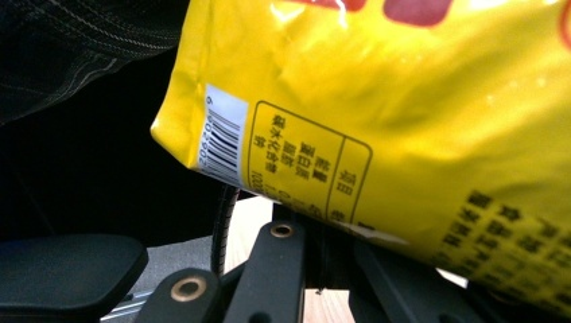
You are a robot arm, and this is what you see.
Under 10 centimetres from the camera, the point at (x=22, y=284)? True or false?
false
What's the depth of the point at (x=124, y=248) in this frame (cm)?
28.5 centimetres
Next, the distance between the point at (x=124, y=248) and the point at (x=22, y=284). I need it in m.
0.078 metres
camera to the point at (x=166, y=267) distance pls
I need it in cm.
126.6 centimetres
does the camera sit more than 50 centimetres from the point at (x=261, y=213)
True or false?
false
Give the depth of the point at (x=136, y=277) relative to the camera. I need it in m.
0.273 metres
